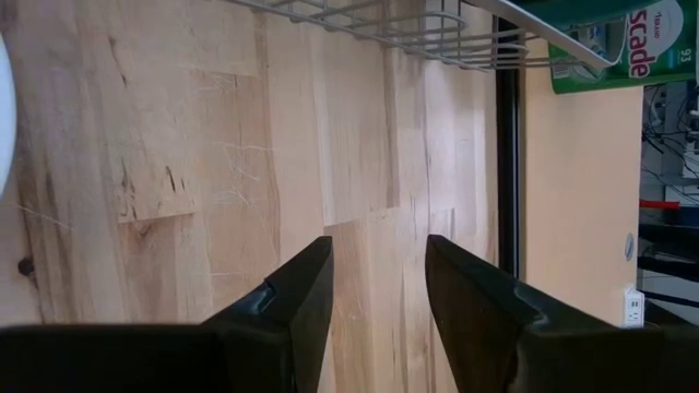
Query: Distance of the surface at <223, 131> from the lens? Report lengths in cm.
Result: 22
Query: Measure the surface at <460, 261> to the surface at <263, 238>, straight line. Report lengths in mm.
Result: 174
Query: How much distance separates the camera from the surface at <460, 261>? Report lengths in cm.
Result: 9
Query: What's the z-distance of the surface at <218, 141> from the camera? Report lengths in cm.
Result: 21
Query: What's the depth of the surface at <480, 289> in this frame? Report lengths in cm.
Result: 7
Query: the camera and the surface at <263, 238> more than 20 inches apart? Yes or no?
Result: no
